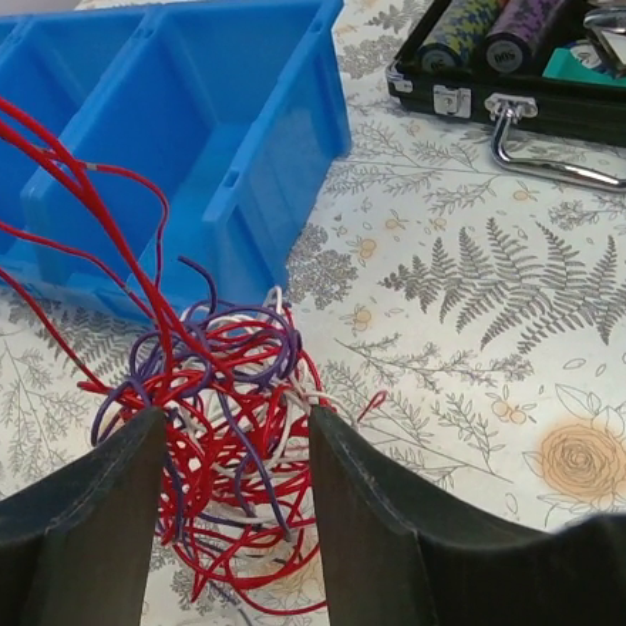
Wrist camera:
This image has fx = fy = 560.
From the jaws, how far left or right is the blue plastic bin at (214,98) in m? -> Left: 0.025 m.
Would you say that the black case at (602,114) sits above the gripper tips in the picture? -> Yes.
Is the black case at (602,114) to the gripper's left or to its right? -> Right.
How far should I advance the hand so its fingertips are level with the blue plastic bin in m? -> Around 0.408 m.
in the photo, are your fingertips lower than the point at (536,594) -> No.
